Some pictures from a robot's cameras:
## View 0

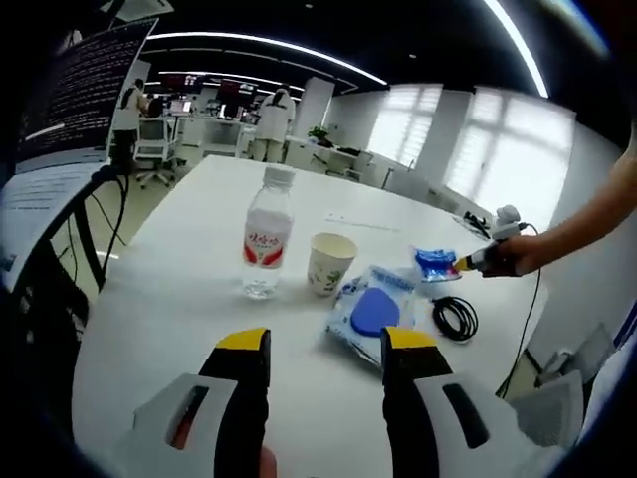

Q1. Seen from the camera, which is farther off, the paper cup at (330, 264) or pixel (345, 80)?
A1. pixel (345, 80)

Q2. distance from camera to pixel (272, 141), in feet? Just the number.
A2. 8.4

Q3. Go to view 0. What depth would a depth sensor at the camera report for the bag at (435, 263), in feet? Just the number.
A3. 1.4

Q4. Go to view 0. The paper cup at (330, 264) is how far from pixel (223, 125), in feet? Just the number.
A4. 8.1

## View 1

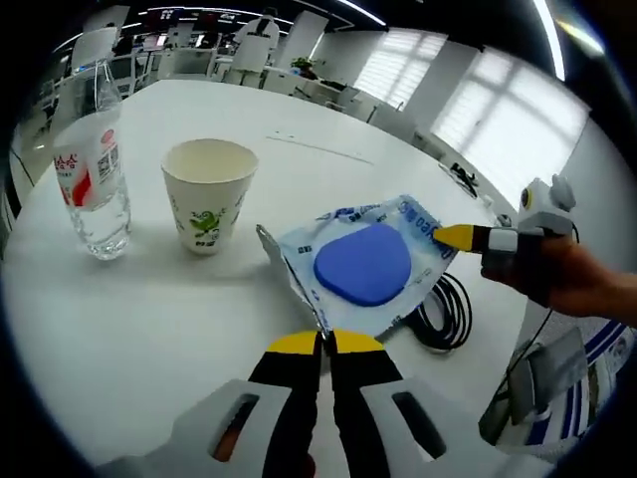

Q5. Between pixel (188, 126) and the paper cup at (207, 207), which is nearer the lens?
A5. paper cup at (207, 207)

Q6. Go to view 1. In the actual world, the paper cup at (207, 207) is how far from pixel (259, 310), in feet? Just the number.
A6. 0.3

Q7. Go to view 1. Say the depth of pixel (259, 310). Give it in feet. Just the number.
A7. 0.5

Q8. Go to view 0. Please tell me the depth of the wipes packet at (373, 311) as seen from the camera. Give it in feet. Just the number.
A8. 1.0

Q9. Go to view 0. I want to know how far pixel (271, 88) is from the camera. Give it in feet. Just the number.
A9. 16.4

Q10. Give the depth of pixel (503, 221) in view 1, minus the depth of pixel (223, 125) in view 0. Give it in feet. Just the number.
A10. -2.6

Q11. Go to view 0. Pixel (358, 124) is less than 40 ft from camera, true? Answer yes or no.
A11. Yes

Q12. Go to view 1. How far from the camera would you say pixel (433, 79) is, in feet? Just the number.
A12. 7.2

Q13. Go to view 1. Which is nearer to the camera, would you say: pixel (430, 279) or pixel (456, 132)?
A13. pixel (430, 279)

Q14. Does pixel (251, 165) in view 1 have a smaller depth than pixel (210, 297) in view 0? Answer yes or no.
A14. Yes

